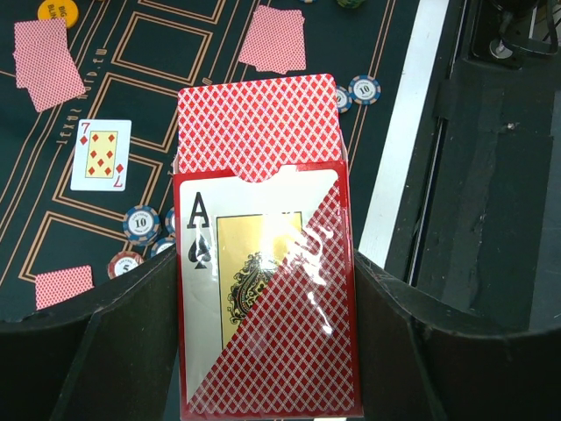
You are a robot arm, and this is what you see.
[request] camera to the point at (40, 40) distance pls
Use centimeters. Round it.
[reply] 43
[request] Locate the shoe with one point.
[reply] Shoe not visible
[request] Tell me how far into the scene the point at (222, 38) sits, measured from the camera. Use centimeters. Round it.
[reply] 44
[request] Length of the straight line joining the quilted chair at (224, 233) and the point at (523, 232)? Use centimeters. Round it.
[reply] No quilted chair in this image
